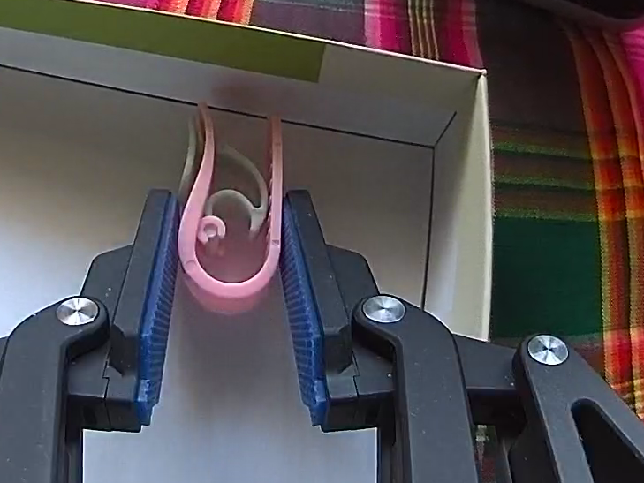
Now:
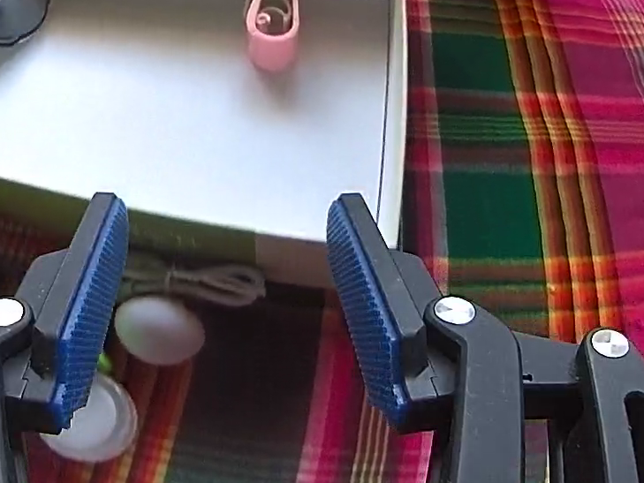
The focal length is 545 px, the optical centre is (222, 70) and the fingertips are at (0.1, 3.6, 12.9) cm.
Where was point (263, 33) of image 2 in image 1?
[210, 273]
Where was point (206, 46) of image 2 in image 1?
[109, 219]
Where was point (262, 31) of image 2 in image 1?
[208, 265]
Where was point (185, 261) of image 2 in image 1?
out of view
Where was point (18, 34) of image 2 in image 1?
out of view
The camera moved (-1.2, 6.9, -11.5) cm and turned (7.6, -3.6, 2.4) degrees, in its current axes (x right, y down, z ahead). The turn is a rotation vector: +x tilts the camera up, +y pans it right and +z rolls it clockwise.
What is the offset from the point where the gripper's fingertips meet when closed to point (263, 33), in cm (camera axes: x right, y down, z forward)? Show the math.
Same point in image 1: (210, 273)
Lens distortion: small
Without the rotation = (210, 273) rotated by (-7.6, 3.6, -2.4) degrees = (255, 360)
Disparity in y = 360 - 33 = 327 px
Pixels from centre = 360 - 70 = 290 px
Depth = (focal length · move down - pixels from centre · move ahead) / disparity = (545 · 6.9 - 290 · (-11.5)) / 327 = (3760.5 - (-3335)) / 327 = 7095.5 / 327 = 21.7 cm
Right of the camera = (x - centre x) · depth / focal length = (263 - 222) · 21.7 / 545 = 1.6 cm
Down from the camera = (y - centre y) · depth / focal length = (33 - 70) · 21.7 / 545 = -1.5 cm
From the fingertips = (right, down, depth) - fingertips = (1.6, -1.5, 21.7) - (0.1, 3.6, 12.9) = (1.5, -5.1, 8.8) cm
Between the fingers? no
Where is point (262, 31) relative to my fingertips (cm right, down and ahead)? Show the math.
Same point in image 1: (208, 265)
Lens distortion: small
Without the rotation = (208, 265) rotated by (-7.6, 3.6, -2.4) degrees = (253, 351)
Disparity in y = 351 - 31 = 320 px
Pixels from centre = 351 - 70 = 281 px
Depth = (focal length · move down - pixels from centre · move ahead) / disparity = (545 · 6.9 - 281 · (-11.5)) / 320 = (3760.5 - (-3231.5)) / 320 = 6992 / 320 = 21.9 cm
Right of the camera = (x - centre x) · depth / focal length = (262 - 222) · 21.9 / 545 = 1.6 cm
Down from the camera = (y - centre y) · depth / focal length = (31 - 70) · 21.9 / 545 = -1.6 cm
From the fingertips = (right, down, depth) - fingertips = (1.6, -1.6, 21.9) - (0.1, 3.6, 12.9) = (1.5, -5.2, 9.0) cm
Between the fingers? no
